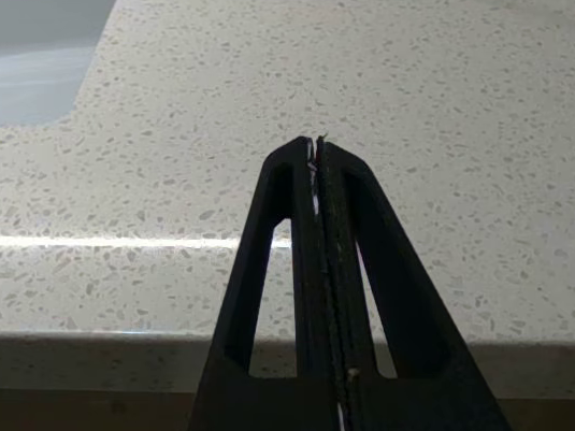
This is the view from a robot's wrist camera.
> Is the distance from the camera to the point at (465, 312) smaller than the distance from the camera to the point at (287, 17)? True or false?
true
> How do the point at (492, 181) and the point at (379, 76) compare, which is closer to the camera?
The point at (492, 181), I think.
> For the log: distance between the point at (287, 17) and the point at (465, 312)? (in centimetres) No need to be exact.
Roughly 23 centimetres.
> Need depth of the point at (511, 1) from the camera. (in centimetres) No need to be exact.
42 centimetres.
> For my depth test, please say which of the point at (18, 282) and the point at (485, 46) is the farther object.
Farther: the point at (485, 46)
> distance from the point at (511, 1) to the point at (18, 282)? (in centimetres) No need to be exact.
Somewhere around 32 centimetres.
